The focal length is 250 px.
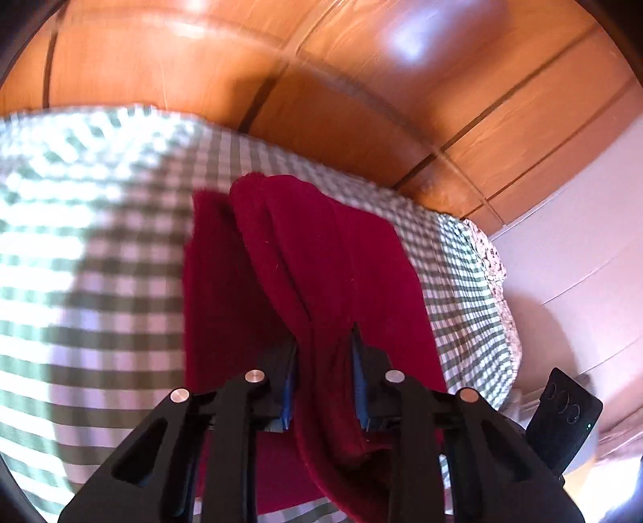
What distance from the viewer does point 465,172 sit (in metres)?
0.54

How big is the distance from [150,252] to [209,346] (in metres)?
0.10

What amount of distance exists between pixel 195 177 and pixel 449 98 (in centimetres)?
45.7

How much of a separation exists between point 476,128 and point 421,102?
7.02 inches

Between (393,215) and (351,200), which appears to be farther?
(393,215)

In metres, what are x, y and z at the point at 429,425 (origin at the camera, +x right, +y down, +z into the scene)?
(0.031, 0.042, 0.053)

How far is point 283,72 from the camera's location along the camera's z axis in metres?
0.27

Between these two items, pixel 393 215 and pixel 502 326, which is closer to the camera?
pixel 393 215

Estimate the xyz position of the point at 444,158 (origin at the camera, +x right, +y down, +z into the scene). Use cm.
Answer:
(30.2, -26.9, 49.1)

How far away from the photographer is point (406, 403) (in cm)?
6.4

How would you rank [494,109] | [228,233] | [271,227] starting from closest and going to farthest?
[271,227] < [228,233] < [494,109]

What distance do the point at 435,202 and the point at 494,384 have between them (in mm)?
526

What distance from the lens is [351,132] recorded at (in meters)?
0.40

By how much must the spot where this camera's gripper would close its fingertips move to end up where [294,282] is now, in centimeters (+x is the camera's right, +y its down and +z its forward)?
(-1.2, -2.9, 0.2)

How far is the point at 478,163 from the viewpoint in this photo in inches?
20.24

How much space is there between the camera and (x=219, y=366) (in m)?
0.14

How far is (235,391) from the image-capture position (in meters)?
0.07

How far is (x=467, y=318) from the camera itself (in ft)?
1.58

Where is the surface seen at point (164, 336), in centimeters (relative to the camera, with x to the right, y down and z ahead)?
(-11.4, 4.9, 15.4)

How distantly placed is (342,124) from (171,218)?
1.086ft

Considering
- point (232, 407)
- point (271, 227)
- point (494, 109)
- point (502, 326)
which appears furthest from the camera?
point (502, 326)

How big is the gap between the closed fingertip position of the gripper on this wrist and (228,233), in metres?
0.11

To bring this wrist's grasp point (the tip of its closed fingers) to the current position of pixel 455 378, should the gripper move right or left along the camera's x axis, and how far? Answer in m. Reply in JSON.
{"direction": "right", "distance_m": 0.231}

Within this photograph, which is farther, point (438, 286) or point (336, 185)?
point (438, 286)

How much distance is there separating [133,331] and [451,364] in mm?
431

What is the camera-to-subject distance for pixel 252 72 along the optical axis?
25.9 cm

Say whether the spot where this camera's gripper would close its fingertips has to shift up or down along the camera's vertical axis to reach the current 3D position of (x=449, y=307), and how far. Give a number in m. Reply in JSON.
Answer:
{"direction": "down", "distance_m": 0.037}
